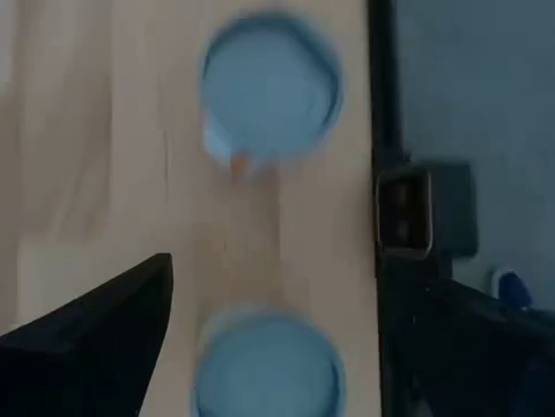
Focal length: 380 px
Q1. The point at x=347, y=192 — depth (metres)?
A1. 0.229 metres or so.

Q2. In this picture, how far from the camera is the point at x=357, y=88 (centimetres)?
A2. 23.6 centimetres.

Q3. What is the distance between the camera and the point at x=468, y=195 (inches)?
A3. Roughly 7.2 inches.

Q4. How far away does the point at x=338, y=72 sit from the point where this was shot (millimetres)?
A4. Somewhere near 170 millimetres.

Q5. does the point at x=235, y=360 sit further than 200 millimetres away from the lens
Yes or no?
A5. No

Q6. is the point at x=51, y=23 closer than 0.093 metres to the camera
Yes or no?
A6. No

